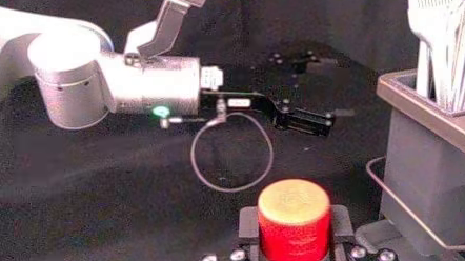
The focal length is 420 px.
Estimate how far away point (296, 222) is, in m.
0.13
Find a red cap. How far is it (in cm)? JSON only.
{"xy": [295, 227], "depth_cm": 12.7}
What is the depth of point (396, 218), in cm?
32.4
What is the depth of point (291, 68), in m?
0.44
